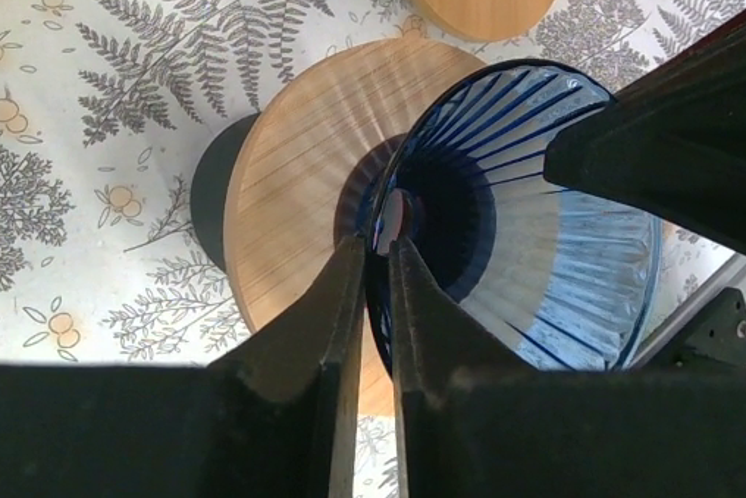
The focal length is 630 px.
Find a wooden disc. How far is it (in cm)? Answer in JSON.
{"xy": [353, 103], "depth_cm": 18.8}
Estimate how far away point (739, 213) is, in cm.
15.9
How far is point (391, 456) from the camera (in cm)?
36.6
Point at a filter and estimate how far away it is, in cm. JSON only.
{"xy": [539, 251], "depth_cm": 20.1}
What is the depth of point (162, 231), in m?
0.299
